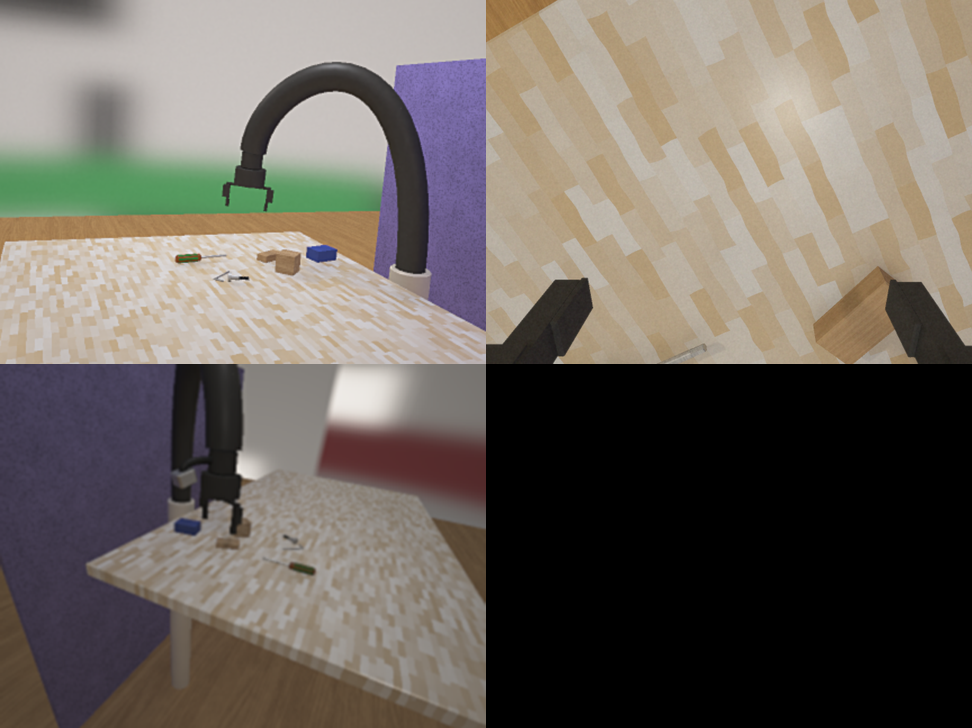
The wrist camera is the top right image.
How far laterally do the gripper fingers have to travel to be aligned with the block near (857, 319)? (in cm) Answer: 6.6 cm to the right
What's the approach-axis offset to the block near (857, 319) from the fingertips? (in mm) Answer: 79 mm
